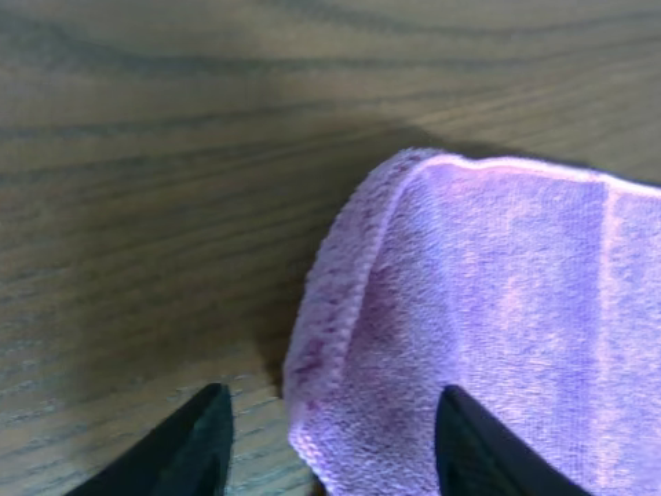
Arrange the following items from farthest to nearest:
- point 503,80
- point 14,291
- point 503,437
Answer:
point 503,80 → point 14,291 → point 503,437

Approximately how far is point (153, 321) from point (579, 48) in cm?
20.0

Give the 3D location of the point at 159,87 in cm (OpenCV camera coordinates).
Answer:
(-5.2, -4.9, 13.5)

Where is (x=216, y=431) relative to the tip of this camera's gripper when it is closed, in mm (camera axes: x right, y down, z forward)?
(-20, 1, -11)

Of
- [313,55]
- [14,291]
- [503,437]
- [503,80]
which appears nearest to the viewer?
[503,437]

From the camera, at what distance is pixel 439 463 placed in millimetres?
90

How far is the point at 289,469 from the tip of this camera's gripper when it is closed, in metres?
0.050

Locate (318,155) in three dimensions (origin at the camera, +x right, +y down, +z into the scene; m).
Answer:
(-0.004, -0.031, 0.148)

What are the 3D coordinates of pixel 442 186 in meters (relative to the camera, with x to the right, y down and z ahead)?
(0.039, -0.021, 0.157)

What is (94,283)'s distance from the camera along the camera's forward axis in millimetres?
123

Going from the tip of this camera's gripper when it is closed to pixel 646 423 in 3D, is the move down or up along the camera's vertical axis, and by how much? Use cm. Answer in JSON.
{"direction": "down", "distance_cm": 3.6}

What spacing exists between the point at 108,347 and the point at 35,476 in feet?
0.116

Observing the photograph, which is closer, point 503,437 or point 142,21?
point 503,437

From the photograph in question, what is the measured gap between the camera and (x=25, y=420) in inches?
4.48

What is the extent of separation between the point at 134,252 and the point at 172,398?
4.3cm

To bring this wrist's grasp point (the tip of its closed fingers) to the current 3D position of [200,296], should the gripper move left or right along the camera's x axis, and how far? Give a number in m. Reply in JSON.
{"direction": "left", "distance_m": 0.037}

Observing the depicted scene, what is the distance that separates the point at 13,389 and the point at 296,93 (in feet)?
0.386

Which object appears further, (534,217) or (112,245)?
(534,217)

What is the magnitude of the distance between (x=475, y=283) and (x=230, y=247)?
8.6 centimetres

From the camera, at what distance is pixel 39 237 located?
12.0cm

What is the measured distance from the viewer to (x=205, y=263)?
13.3cm

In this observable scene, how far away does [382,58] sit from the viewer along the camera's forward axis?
0.524ft

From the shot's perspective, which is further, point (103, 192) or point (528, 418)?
point (528, 418)

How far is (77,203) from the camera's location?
12.4cm

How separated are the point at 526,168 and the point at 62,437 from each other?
0.571 feet

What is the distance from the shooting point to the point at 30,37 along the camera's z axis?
4.94 inches

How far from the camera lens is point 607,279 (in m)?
0.179
